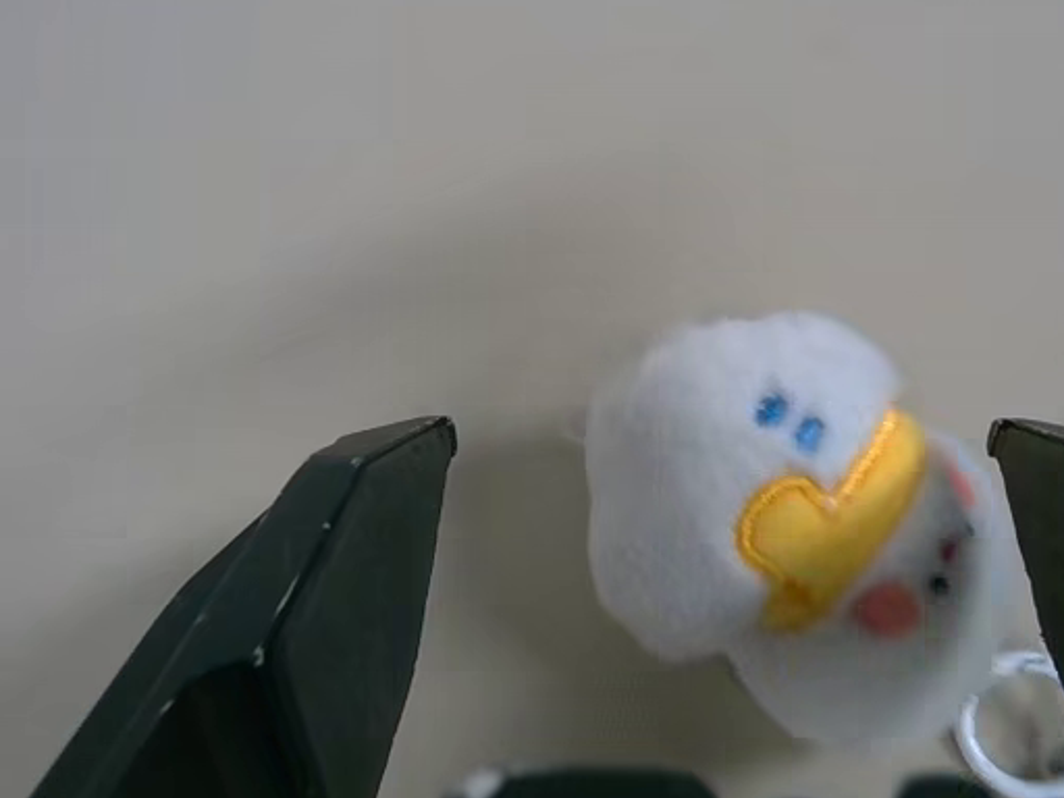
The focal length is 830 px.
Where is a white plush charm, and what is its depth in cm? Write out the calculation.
Location: (792, 516)
Edges: (632, 369), (963, 700)
Size in pixels = sqrt((963 - 632)^2 + (700 - 369)^2) = 468 px
True size ≈ 6.4 cm
Distance = focal length * true size / size in pixels = 830 * 6.4 / 468 = 11.4 cm
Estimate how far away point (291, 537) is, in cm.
6.8
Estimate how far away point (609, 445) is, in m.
0.12
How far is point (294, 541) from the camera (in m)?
0.07
